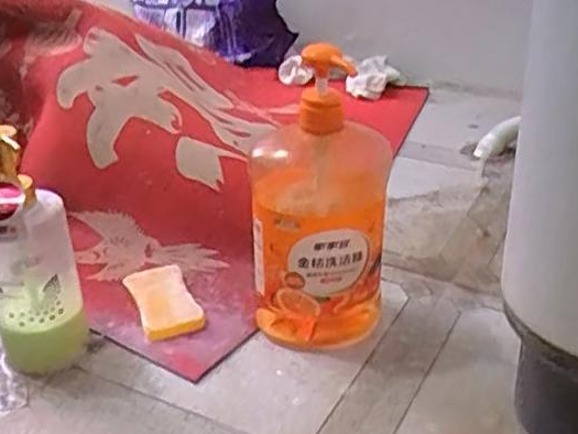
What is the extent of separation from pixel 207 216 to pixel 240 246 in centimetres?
5.8

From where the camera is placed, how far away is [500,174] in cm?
92.9

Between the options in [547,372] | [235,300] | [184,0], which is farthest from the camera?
[184,0]

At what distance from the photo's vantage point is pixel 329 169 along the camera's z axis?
1.999ft

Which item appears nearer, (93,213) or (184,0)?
(93,213)

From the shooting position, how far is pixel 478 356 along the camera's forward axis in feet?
2.12

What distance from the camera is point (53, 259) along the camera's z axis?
0.63 metres

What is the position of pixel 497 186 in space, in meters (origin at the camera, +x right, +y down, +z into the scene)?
(0.270, -0.039, 0.913)

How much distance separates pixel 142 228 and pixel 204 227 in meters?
0.07

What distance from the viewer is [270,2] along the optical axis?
1326 millimetres

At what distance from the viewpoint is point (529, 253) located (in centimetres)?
91.6

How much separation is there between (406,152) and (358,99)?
16.4 cm

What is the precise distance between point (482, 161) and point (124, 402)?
0.57 meters

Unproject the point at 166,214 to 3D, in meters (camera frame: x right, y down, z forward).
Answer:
(-0.136, -0.003, 0.805)

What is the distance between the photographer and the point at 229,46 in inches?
53.53

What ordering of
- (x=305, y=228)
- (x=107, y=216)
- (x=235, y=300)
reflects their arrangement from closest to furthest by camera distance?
(x=305, y=228)
(x=235, y=300)
(x=107, y=216)

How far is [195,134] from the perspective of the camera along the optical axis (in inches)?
33.31

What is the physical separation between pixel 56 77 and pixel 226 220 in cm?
29.2

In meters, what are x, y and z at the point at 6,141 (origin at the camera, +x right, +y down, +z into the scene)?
(-0.217, -0.058, 0.559)

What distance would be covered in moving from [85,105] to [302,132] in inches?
14.32

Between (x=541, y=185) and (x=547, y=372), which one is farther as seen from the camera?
(x=541, y=185)

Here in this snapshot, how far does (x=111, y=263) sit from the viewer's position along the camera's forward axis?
0.79 m

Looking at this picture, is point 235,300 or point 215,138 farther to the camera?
point 215,138
